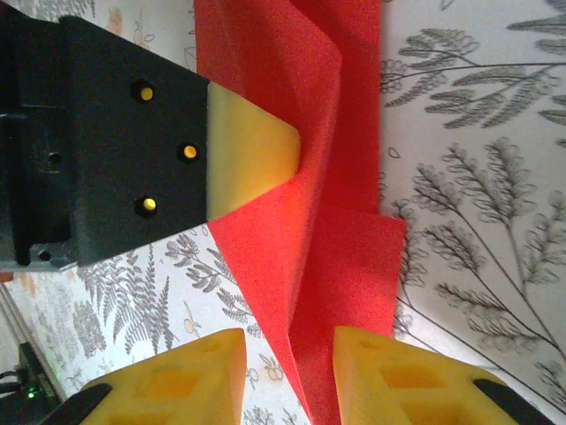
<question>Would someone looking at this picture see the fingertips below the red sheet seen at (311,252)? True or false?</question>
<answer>True.</answer>
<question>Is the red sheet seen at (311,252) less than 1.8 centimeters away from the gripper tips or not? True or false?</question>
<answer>False.</answer>
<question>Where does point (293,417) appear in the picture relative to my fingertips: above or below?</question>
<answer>Below.</answer>
